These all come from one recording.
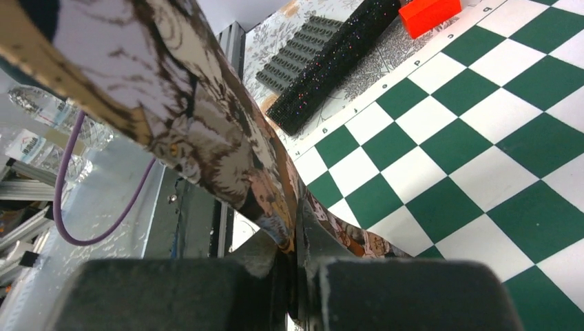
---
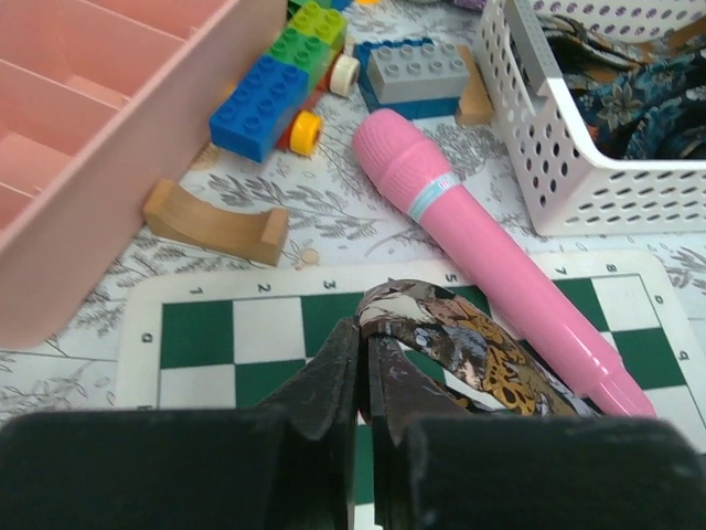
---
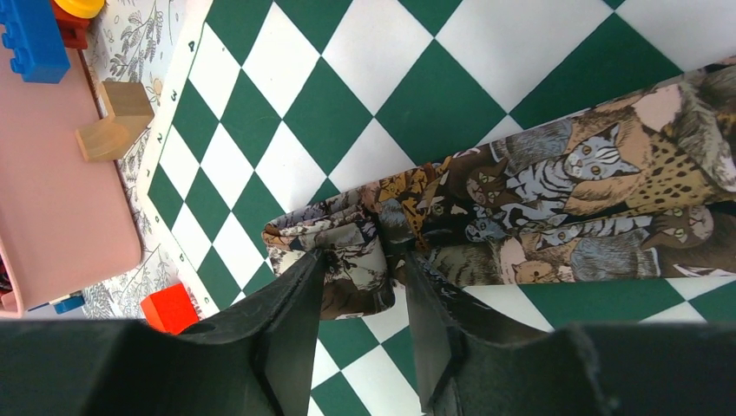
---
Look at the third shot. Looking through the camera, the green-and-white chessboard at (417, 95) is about 137 millimetres away.
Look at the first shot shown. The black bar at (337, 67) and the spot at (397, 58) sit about 61 millimetres from each other.
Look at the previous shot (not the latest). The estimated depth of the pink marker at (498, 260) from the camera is 262 millimetres.
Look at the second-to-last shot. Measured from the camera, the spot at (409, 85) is 317 millimetres away.
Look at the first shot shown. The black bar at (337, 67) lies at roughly 320 millimetres from the camera.
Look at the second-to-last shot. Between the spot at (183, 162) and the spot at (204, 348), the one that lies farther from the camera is the spot at (183, 162).
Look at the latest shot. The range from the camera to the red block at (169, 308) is 272 millimetres.
